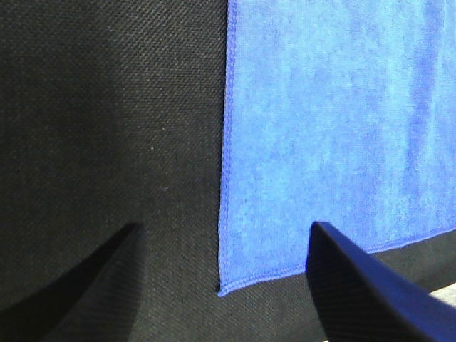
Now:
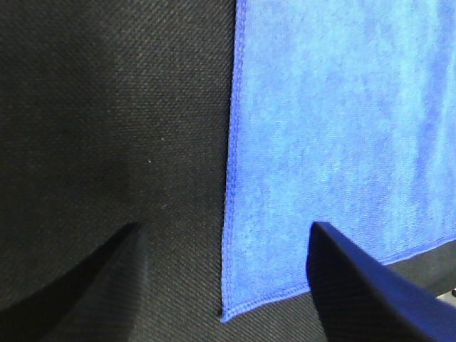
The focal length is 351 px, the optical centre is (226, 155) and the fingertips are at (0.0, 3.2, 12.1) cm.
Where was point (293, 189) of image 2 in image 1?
[285, 177]
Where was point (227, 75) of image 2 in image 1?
[221, 72]
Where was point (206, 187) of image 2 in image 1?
[204, 172]
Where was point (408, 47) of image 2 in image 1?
[395, 45]
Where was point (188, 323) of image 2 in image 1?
[188, 296]
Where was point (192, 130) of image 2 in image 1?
[189, 121]
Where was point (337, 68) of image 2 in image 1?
[324, 66]
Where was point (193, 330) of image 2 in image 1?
[193, 302]
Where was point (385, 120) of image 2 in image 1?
[374, 114]
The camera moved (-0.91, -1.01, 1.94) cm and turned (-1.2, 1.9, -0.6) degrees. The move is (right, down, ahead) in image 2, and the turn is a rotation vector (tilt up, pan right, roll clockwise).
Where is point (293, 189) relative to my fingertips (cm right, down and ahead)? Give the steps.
In image 1: (285, 177)
Lens distortion: small
Corrected for the turn = (285, 177) rotated by (1.2, -1.9, 0.6) degrees = (273, 170)
Shift in x = 273 - 293 = -20 px
Pixels from centre = 273 - 226 = 47 px
Depth = (focal length · move right - pixels from centre · move ahead) / shift = (351 · (-0.91) - 47 · 1.94) / (-20) = (-319.41 - 91.18) / (-20) = -410.59 / (-20) = 20.5 cm
Right of the camera = (x - centre x) · depth / focal length = (293 - 226) · 20.5 / 351 = 3.9 cm
Down from the camera = (y - centre y) · depth / focal length = (189 - 155) · 20.5 / 351 = 2.0 cm
From the fingertips = (right, down, depth) - fingertips = (3.9, 2.0, 20.5) - (0.0, 3.2, 12.1) = (3.9, -1.2, 8.4) cm
Would the fingertips close on that exact spot? no
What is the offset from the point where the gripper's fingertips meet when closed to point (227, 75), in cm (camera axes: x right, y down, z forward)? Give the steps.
In image 1: (221, 72)
Lens distortion: small
Corrected for the turn = (221, 72) rotated by (1.2, -1.9, 0.6) degrees = (210, 64)
Shift in x = 210 - 227 = -17 px
Pixels from centre = 210 - 226 = -16 px
Depth = (focal length · move right - pixels from centre · move ahead) / shift = (351 · (-0.91) - (-16) · 1.94) / (-17) = (-319.41 - (-31.04)) / (-17) = -288.37 / (-17) = 17.0 cm
Right of the camera = (x - centre x) · depth / focal length = (227 - 226) · 17.0 / 351 = 0.0 cm
Down from the camera = (y - centre y) · depth / focal length = (75 - 155) · 17.0 / 351 = -3.9 cm
From the fingertips = (right, down, depth) - fingertips = (0.0, -3.9, 17.0) - (0.0, 3.2, 12.1) = (0.0, -7.1, 4.9) cm
Would the fingertips close on that exact spot? no
